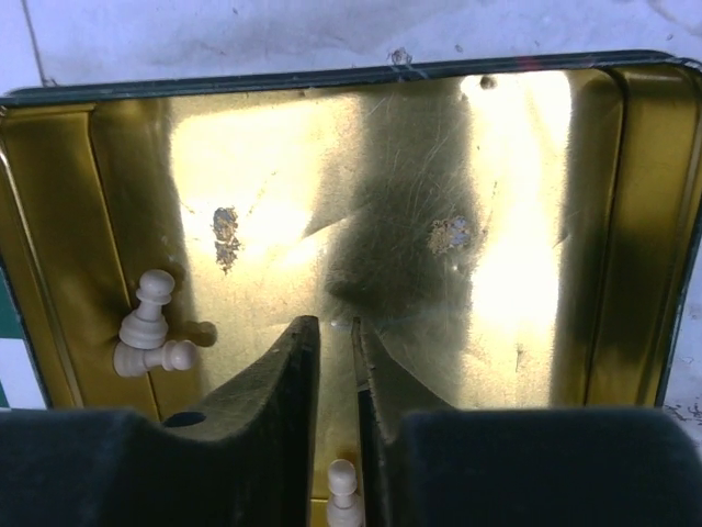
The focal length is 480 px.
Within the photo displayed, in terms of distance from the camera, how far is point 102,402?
0.162 m

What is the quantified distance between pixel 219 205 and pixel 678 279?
135 mm

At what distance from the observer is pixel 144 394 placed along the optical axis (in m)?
0.188

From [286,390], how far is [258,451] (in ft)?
0.097

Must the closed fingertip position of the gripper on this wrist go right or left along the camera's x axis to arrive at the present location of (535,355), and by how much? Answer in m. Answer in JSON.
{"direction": "right", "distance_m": 0.070}

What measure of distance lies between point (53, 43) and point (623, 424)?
188mm

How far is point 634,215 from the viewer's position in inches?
5.11

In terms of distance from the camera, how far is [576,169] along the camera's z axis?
0.469 feet

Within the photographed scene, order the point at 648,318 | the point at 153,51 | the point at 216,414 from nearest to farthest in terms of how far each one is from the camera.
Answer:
1. the point at 216,414
2. the point at 648,318
3. the point at 153,51

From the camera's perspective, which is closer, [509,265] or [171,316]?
[509,265]

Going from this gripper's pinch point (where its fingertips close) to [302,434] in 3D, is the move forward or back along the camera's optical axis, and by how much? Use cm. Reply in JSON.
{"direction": "back", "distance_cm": 4.7}

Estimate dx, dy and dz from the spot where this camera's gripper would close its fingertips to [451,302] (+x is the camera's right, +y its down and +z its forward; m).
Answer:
(0.040, -0.006, 0.016)

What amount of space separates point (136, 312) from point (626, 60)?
6.52 inches

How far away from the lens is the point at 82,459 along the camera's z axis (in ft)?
0.106

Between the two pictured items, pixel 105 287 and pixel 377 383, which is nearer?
pixel 377 383

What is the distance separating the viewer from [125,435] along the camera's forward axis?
34 mm

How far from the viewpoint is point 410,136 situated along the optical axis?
147 millimetres

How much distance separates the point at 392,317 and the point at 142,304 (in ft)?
0.294

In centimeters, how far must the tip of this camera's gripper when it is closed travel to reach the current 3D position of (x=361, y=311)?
2.4

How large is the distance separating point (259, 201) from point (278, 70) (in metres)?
0.042

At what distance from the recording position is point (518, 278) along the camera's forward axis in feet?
0.520

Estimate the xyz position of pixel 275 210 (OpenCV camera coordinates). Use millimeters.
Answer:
(-25, -18, 162)

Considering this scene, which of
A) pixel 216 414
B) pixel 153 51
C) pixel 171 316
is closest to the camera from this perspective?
pixel 216 414

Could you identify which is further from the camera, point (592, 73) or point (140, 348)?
point (140, 348)

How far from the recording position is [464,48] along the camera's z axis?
0.139 m

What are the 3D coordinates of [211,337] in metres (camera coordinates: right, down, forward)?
(-0.054, 0.029, 0.184)

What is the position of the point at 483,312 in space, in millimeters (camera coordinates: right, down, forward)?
(46, 17, 165)
